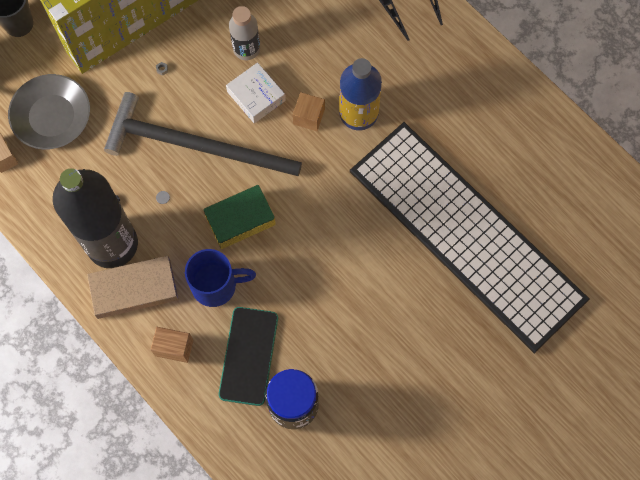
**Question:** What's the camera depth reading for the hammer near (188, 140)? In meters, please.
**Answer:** 1.88 metres.

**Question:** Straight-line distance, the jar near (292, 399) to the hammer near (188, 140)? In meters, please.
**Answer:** 0.50 metres.

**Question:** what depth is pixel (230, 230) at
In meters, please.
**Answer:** 1.81 metres.

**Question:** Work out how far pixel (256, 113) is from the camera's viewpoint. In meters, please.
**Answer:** 1.89 metres.

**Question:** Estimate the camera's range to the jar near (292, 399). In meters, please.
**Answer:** 1.66 metres.

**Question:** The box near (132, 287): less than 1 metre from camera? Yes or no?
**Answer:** No.

